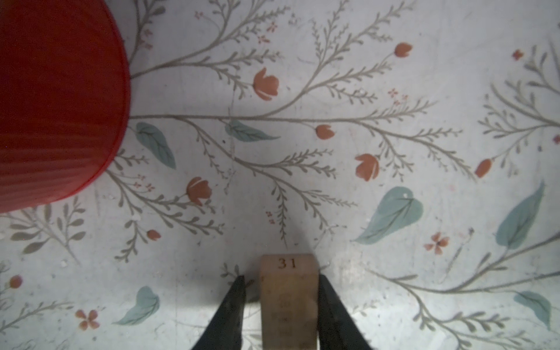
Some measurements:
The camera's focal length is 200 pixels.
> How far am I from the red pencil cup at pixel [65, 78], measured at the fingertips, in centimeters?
about 10.9 centimeters
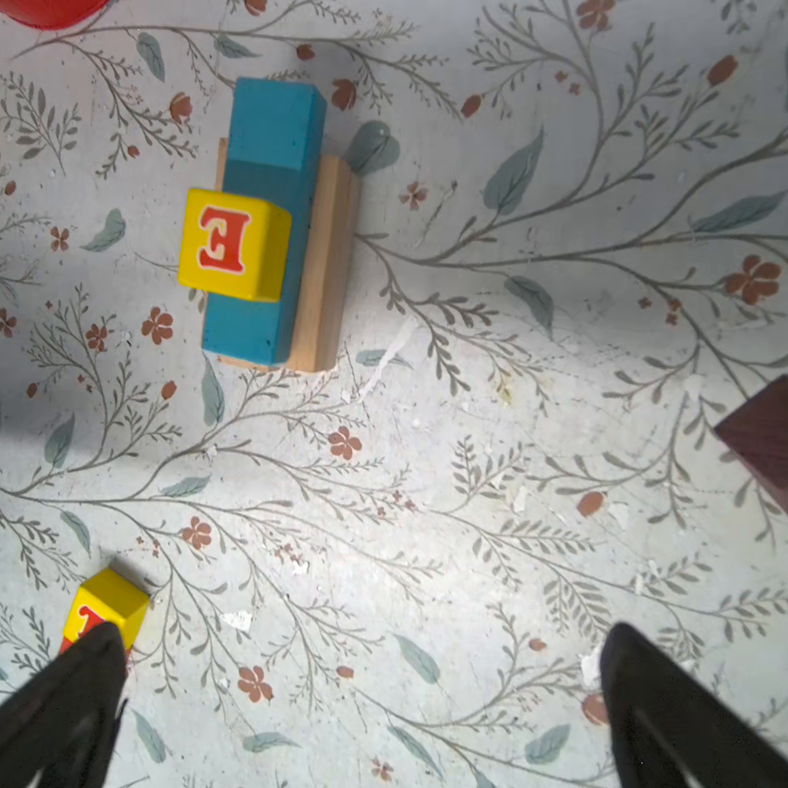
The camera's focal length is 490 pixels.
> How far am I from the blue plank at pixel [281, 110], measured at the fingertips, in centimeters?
about 15.3 centimeters
